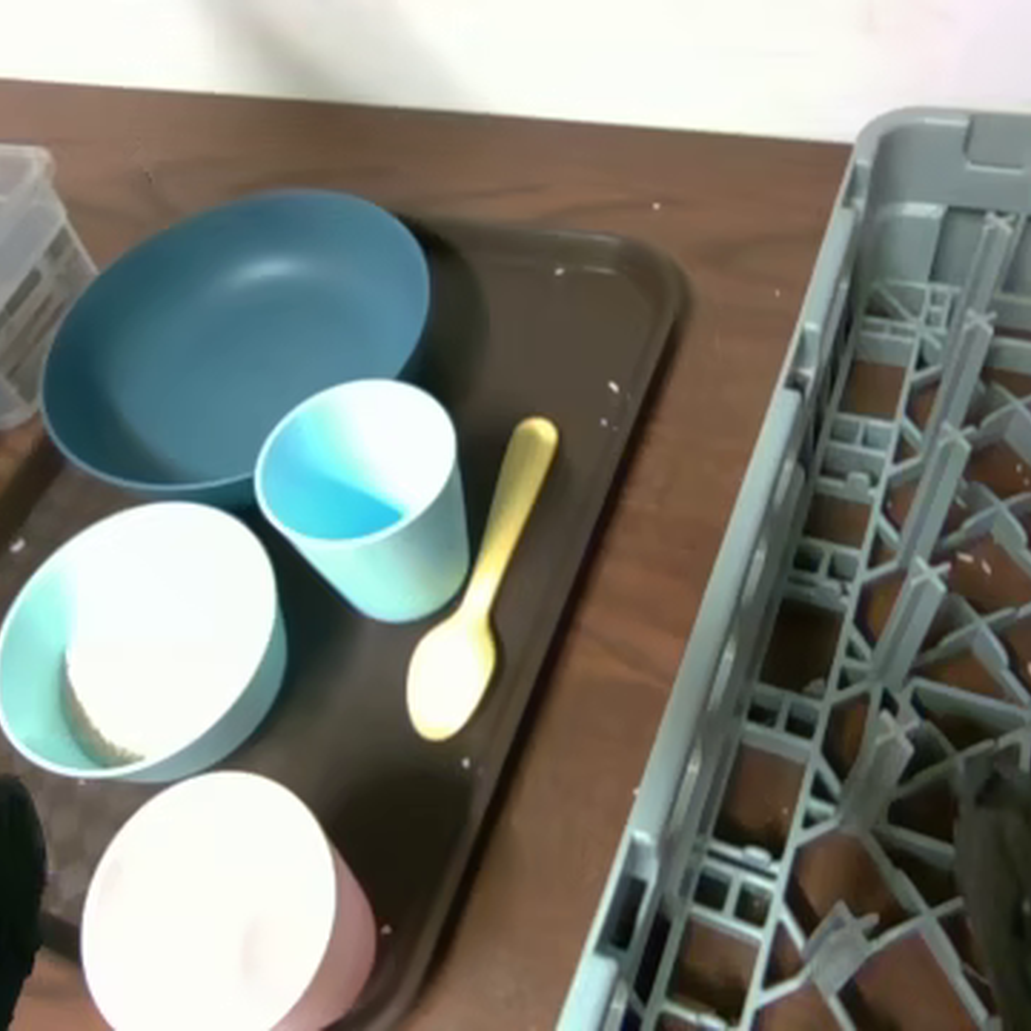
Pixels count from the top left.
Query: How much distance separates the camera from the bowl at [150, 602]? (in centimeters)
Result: approximately 41.4 centimeters
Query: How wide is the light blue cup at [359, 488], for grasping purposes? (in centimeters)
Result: approximately 9.6 centimeters
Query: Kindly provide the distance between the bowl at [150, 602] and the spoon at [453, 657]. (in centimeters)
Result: approximately 14.1 centimeters
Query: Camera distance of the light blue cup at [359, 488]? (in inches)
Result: approximately 15.5 inches
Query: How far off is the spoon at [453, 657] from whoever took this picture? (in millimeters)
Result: approximately 381 millimeters
